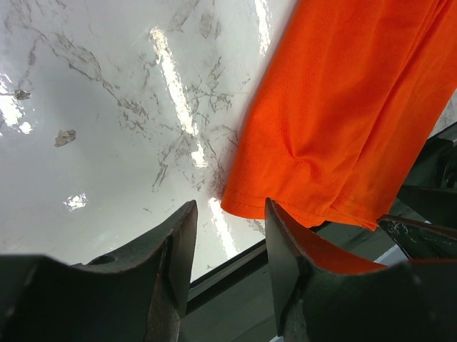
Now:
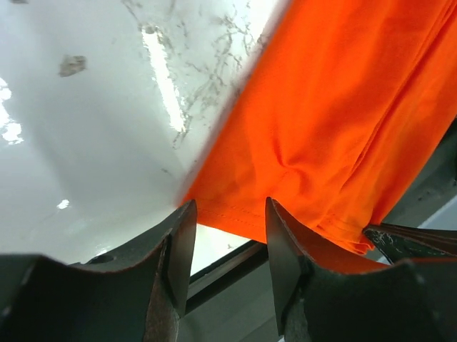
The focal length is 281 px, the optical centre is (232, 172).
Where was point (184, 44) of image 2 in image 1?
[157, 110]
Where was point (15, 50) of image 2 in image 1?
[21, 132]
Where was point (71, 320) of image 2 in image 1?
on the gripper
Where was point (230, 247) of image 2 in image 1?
[209, 267]
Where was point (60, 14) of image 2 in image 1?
[54, 102]
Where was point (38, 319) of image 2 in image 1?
on the gripper
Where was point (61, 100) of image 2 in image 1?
[57, 164]
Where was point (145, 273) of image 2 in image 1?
on the gripper
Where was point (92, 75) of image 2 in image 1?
[81, 142]
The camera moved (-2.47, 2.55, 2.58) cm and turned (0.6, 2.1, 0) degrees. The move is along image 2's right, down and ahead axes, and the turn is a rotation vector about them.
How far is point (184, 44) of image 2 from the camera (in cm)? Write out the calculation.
In image 1: (157, 110)
Lens distortion: small
Without the rotation = (157, 110) rotated by (-0.6, -2.1, 0) degrees = (146, 112)
Disparity in y = 112 - 44 = 68 px
Pixels from centre = 112 - 172 = -60 px
Depth = (focal length · move down - pixels from centre · move ahead) / disparity = (281 · 2.55 - (-60) · 2.58) / 68 = (716.55 - (-154.8)) / 68 = 871.35 / 68 = 12.8 cm
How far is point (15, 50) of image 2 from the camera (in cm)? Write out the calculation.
In image 1: (21, 132)
Lens distortion: small
Without the rotation = (21, 132) rotated by (-0.6, -2.1, 0) degrees = (5, 134)
Disparity in y = 134 - 50 = 84 px
Pixels from centre = 134 - 172 = -38 px
Depth = (focal length · move down - pixels from centre · move ahead) / disparity = (281 · 2.55 - (-38) · 2.58) / 84 = (716.55 - (-98.04)) / 84 = 814.59 / 84 = 9.7 cm
